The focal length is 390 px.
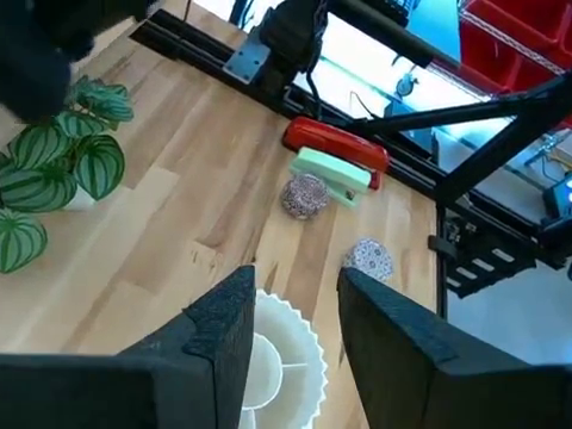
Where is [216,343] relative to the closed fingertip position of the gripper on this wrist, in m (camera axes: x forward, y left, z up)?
(-0.047, 0.015, -0.001)

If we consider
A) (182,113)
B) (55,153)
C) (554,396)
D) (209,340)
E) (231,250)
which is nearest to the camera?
(554,396)

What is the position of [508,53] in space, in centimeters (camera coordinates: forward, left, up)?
(256.0, -142.7, 104.0)

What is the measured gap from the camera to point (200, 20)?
706 millimetres

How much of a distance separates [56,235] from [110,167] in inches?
4.72

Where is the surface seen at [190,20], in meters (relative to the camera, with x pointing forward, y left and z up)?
(0.690, 0.175, 0.351)

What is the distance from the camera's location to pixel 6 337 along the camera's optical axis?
32.3 cm

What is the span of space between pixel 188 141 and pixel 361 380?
50.6cm

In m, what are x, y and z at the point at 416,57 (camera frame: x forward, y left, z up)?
(0.963, -0.318, 0.383)

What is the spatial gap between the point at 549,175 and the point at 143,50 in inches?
118.05

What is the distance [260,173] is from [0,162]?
1.103ft

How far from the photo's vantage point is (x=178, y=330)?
0.067 meters

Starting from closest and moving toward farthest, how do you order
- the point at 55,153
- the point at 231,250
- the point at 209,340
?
1. the point at 209,340
2. the point at 55,153
3. the point at 231,250

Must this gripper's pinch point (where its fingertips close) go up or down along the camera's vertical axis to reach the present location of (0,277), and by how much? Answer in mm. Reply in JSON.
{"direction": "down", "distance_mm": 39}

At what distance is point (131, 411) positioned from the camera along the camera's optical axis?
3.5 cm

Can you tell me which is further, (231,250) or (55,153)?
(231,250)

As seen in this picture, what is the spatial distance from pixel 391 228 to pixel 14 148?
0.516m

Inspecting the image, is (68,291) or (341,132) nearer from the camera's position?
(68,291)

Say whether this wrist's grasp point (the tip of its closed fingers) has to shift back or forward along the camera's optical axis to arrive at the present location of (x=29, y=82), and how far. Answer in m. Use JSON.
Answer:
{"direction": "forward", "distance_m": 0.075}

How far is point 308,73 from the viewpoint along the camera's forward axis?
636mm

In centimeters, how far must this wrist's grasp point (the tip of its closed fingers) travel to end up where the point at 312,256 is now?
42.0

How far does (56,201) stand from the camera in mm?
336

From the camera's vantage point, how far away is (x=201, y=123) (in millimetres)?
578

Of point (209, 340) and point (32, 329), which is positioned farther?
point (32, 329)

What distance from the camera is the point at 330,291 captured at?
0.508 meters

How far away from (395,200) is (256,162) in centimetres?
25.4

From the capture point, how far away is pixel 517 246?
2.436 feet
